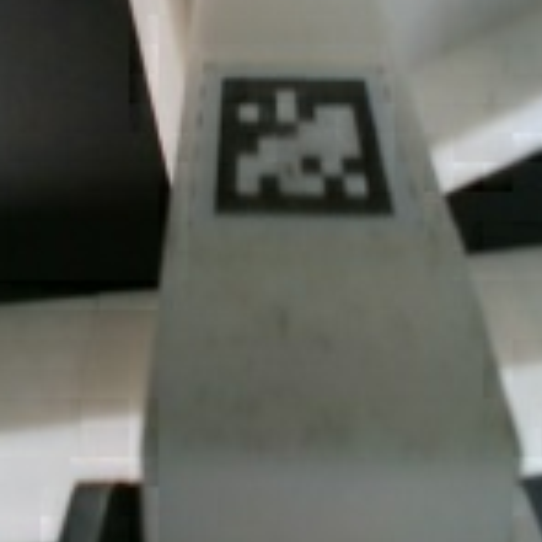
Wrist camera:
- measured depth of the spot at pixel (112, 204): 15.2 centimeters
- camera range to the spot at pixel (82, 414): 13.7 centimeters
- lens-to-spot at pixel (473, 200) distance: 16.4 centimeters
- viewer distance to the spot at pixel (119, 145): 14.7 centimeters
- distance camera to the spot at pixel (105, 9): 13.6 centimeters
- the spot at pixel (473, 200) / the spot at pixel (119, 145) distance: 9.7 centimeters
